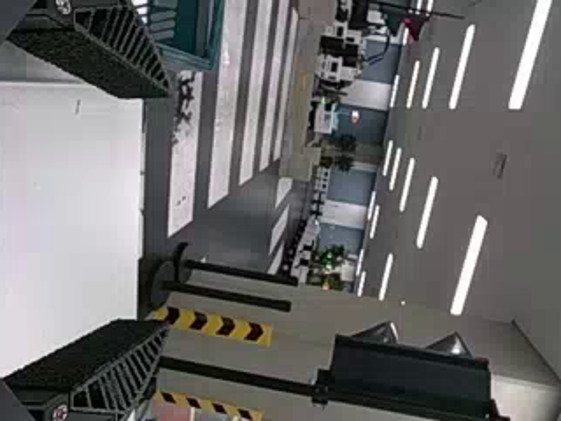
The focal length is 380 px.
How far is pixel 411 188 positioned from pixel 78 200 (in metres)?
8.284

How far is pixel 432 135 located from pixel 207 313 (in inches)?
233.41

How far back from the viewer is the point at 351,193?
50.434 feet

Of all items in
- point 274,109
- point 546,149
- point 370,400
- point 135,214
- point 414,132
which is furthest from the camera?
point 414,132

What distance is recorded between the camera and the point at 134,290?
0.656 meters

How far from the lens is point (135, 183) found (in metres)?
0.609

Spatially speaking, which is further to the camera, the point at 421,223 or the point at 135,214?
the point at 421,223

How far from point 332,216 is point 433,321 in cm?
1279.2

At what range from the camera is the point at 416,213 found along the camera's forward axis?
721.2cm

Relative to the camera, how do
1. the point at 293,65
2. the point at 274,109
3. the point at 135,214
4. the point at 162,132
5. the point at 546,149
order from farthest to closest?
1. the point at 293,65
2. the point at 274,109
3. the point at 546,149
4. the point at 162,132
5. the point at 135,214

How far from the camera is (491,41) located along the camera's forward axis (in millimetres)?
4643

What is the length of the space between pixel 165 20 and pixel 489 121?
4.737m

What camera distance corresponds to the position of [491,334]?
9.104 feet

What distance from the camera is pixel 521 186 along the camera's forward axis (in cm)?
324.4

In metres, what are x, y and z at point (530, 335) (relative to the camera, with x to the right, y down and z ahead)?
(1.904, 0.959, 2.725)

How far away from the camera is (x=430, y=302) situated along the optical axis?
5.326 metres

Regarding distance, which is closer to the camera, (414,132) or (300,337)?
(300,337)

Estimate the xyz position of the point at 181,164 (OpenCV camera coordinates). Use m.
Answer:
(-0.660, -0.314, 2.631)

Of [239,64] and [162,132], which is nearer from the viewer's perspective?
[162,132]

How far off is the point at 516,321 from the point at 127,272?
3.302m

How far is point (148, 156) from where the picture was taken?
7.174ft

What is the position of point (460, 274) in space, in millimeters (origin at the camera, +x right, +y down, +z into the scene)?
(2164, 772, 4395)

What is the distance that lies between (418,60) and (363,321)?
909.2cm
